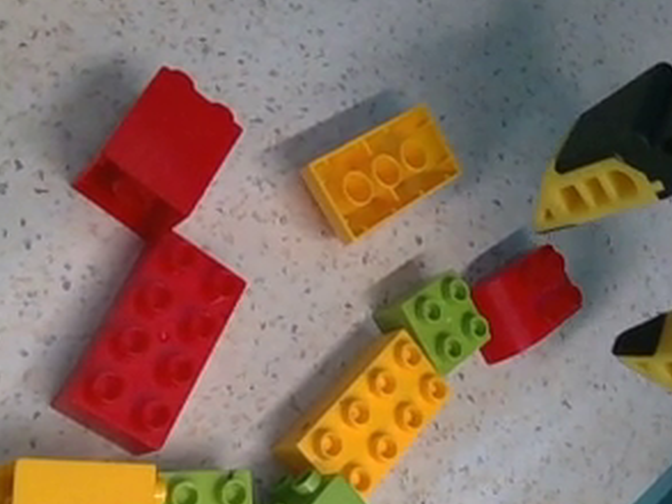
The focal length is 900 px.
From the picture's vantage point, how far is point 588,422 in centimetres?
39.0

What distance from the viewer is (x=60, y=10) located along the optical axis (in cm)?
30.8

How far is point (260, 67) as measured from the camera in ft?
1.132

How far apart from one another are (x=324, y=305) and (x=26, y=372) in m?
0.110

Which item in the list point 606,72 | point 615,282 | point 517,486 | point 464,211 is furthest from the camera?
point 606,72

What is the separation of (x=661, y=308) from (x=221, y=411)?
247mm

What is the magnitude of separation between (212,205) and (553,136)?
0.610 ft

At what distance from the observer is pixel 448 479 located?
0.340 meters

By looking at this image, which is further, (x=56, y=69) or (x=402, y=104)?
(x=402, y=104)

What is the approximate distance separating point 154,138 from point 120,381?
0.243 ft

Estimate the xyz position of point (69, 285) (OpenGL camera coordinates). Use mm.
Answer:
(-83, -11, -283)

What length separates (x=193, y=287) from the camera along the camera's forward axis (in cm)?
28.5

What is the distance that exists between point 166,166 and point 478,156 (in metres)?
0.164

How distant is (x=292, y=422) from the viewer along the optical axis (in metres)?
0.311

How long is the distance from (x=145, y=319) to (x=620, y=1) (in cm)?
33.4

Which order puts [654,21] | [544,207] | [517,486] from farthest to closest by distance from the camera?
1. [654,21]
2. [517,486]
3. [544,207]

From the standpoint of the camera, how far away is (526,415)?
37.1 cm

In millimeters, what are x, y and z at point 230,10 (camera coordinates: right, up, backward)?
(-39, 89, -345)

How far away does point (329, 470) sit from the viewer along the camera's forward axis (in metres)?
0.291

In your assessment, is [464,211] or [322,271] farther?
[464,211]

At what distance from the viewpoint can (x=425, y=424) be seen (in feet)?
1.036

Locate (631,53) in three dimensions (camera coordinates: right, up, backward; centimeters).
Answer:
(15.7, 10.4, -47.8)
